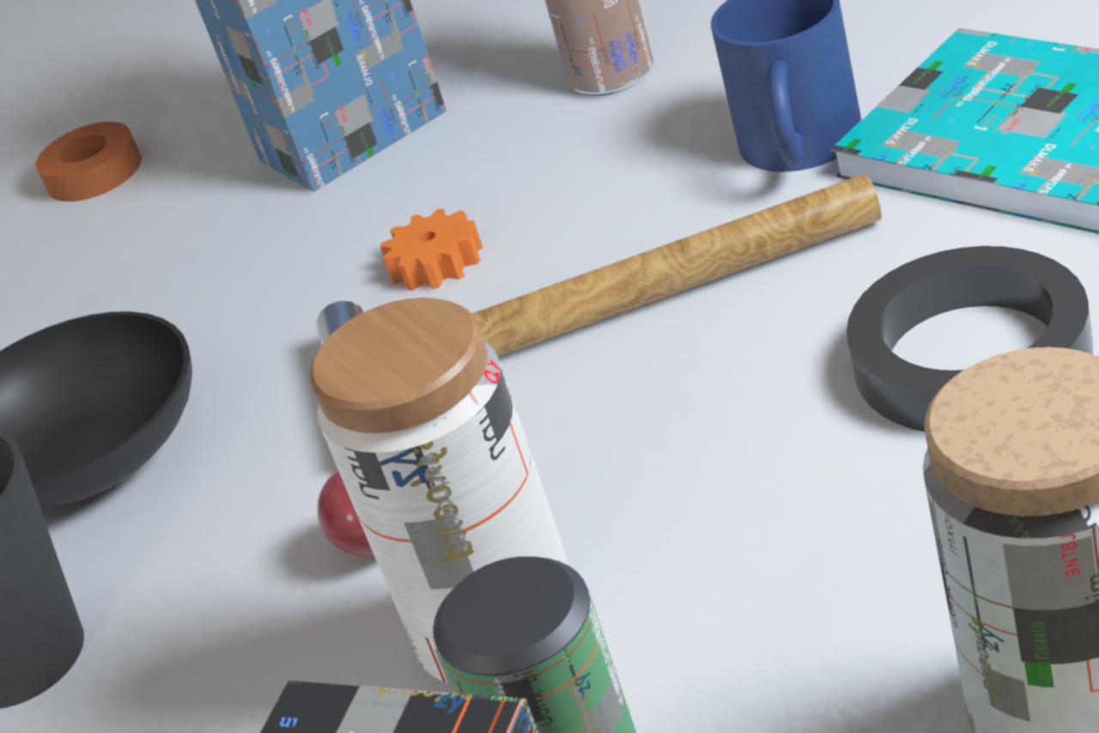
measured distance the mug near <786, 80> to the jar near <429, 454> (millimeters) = 364
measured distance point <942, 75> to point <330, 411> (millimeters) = 471
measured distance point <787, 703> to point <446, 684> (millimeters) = 145
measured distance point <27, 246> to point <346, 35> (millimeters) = 243
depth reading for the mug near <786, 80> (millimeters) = 992
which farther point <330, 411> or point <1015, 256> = point <1015, 256>
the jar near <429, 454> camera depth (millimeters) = 719
